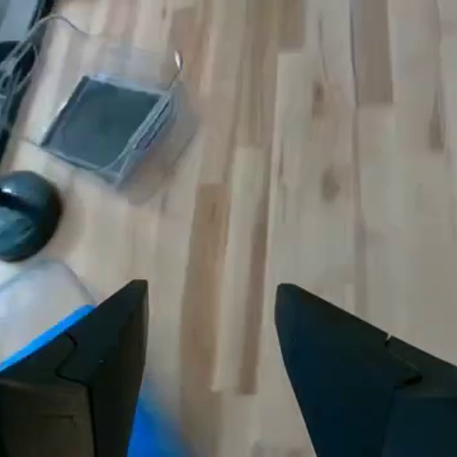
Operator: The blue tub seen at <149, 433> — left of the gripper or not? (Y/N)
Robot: Y
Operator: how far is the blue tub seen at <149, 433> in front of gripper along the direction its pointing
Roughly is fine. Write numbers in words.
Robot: twenty centimetres
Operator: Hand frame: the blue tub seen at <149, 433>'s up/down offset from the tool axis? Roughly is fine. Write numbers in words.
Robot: down: twenty-six centimetres
